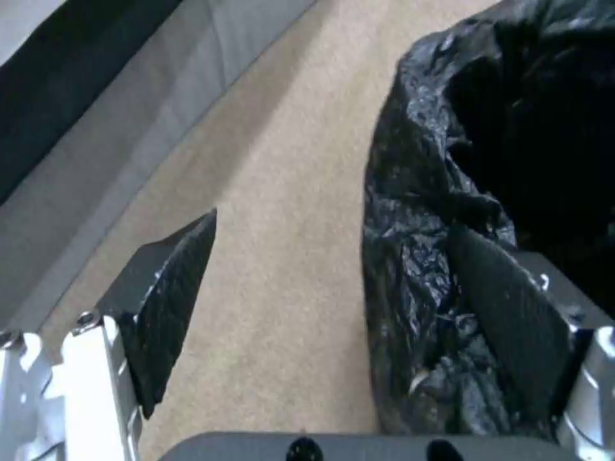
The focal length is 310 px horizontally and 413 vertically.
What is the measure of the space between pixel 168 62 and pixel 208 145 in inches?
5.27

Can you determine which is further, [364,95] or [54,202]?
[364,95]

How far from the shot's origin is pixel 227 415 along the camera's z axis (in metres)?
0.36

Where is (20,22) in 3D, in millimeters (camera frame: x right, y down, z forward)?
(-196, -107, 212)

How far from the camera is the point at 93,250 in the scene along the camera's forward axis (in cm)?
43.1

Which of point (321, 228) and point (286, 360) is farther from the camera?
point (321, 228)

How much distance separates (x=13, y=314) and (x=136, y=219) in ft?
0.53

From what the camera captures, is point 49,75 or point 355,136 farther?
point 355,136

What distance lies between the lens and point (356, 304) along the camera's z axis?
16.09 inches

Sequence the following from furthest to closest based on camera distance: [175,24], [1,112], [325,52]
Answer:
1. [325,52]
2. [175,24]
3. [1,112]

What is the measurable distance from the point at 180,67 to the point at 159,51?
0.04m

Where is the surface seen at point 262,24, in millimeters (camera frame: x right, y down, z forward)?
(-79, -278, 559)

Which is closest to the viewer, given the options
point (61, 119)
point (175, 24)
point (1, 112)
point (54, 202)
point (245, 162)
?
point (1, 112)

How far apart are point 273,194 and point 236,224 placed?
6.8 cm

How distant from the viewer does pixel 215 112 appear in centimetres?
53.7

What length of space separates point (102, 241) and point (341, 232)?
0.34 meters

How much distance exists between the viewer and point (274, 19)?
58.1 cm

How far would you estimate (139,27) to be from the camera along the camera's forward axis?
0.32m

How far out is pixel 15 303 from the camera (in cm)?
34.9

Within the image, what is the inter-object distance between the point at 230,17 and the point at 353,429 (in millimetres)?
472

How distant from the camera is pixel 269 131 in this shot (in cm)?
54.4

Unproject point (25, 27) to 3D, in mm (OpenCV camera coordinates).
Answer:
(-198, -107, 217)

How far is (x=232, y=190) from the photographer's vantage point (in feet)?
1.62
